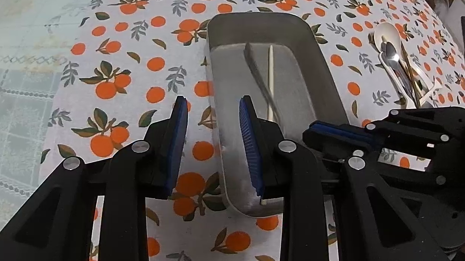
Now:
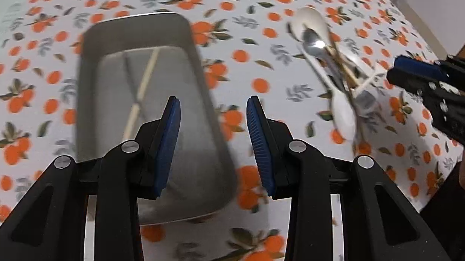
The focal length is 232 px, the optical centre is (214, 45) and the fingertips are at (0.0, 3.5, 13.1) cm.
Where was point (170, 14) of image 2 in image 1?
[288, 15]
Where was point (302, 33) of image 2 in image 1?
[381, 45]
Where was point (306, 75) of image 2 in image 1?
[385, 83]
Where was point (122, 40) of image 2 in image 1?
[238, 33]
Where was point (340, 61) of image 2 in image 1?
[410, 74]
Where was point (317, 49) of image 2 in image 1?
[393, 61]
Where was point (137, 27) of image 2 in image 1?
[257, 22]
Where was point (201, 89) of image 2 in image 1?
[320, 88]
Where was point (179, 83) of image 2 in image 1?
[292, 80]
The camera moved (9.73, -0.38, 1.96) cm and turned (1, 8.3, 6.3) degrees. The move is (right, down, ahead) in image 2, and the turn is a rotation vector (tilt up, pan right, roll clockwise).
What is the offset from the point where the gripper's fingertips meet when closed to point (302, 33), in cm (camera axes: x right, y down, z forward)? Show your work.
Match in image 1: (381, 45)
Lens distortion: too large to triangulate
Estimated depth ≈ 32.8 cm
Right of the camera ≈ 13.1 cm
Down from the camera ≈ -1.7 cm
From the fingertips = (right, down, depth) - fingertips = (13.1, -1.7, 32.8) - (0.0, 3.5, 13.1) = (13.1, -5.2, 19.7) cm
Would the fingertips close on that exact spot? no
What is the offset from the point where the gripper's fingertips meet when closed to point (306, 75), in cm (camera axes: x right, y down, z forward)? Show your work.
Match in image 1: (385, 83)
Lens distortion: too large to triangulate
Estimated depth ≈ 28.6 cm
Right of the camera ≈ 12.1 cm
Down from the camera ≈ 4.0 cm
From the fingertips = (right, down, depth) - fingertips = (12.1, 4.0, 28.6) - (0.0, 3.5, 13.1) = (12.1, 0.5, 15.5) cm
Would the fingertips close on that exact spot? no
